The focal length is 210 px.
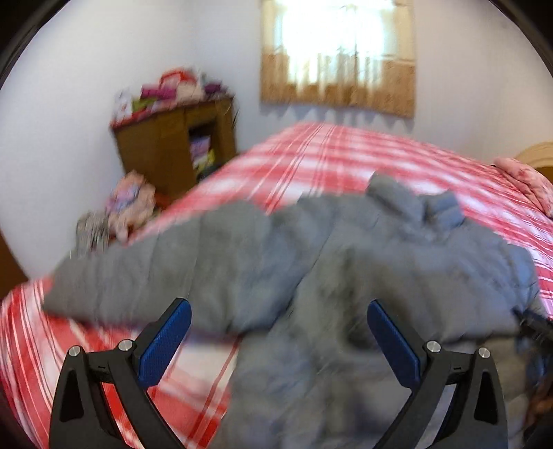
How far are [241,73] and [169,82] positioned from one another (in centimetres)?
75.0

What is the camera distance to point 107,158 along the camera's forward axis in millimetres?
1215

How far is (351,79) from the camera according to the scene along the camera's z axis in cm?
144.1

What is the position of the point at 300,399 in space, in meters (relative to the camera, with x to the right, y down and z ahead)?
(0.015, 0.112, 0.114)

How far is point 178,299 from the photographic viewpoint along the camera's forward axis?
0.329 ft

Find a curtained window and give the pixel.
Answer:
(338, 51)

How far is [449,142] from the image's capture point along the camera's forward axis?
4.801 ft

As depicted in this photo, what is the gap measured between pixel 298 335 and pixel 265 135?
7.423ft

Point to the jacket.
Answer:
(311,268)

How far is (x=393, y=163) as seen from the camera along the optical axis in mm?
564

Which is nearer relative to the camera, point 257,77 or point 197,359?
point 197,359

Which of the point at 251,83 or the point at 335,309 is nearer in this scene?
the point at 335,309

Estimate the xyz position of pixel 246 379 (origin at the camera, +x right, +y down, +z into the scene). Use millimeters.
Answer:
(-22, 99, 121)

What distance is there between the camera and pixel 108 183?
128.9cm

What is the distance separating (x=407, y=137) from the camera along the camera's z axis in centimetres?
164.0

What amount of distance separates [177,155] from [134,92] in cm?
73.4

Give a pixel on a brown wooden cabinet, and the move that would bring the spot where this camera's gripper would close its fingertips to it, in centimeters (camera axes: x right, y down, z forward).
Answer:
(172,152), offset (-77.1, -64.9, 119.0)

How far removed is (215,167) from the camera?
195.7cm

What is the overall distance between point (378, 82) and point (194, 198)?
1.966 m

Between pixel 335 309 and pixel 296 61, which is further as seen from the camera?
pixel 296 61
